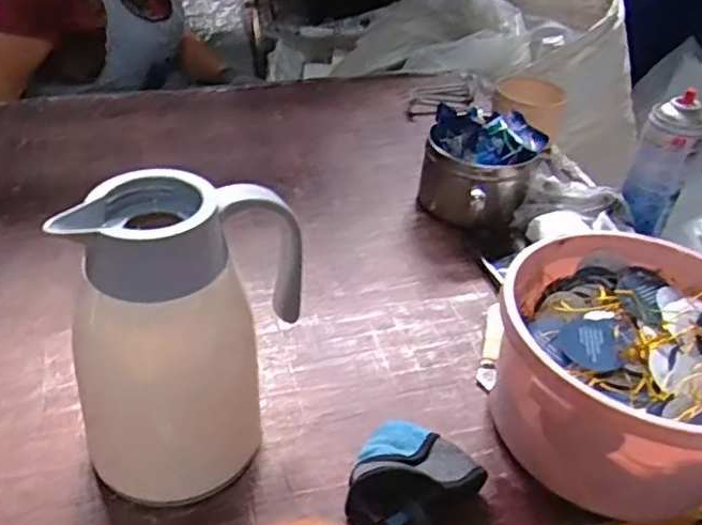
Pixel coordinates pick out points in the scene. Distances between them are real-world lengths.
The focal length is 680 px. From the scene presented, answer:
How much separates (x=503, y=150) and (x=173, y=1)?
1004 mm

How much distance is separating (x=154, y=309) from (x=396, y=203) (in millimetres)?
504

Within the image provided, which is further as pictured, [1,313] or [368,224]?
[368,224]

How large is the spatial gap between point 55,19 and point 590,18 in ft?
3.690

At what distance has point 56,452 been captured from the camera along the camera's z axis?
0.558m

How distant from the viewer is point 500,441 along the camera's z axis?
596 millimetres

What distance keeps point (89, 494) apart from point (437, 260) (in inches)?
17.82

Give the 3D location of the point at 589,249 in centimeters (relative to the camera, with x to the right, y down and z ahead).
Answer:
(22.0, -1.2, 63.9)

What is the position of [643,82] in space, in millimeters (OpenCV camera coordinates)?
(949, -584, 2215)

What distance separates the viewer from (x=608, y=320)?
1.902 feet

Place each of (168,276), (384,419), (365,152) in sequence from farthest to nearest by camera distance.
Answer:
(365,152), (384,419), (168,276)

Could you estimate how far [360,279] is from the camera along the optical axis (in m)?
0.768

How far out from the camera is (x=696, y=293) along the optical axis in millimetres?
600

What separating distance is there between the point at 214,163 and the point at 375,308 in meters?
0.328

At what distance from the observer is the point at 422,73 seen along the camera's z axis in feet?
4.212

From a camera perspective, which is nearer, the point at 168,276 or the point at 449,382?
the point at 168,276

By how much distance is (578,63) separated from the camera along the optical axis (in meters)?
1.305

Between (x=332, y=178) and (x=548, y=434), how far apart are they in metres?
0.471

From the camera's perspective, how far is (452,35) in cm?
153.1

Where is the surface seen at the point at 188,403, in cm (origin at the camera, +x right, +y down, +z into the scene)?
(-11.9, 10.4, 50.6)

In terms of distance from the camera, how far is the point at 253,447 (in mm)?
564

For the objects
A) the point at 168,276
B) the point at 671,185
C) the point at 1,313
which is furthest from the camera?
the point at 671,185

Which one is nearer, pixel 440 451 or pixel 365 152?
pixel 440 451
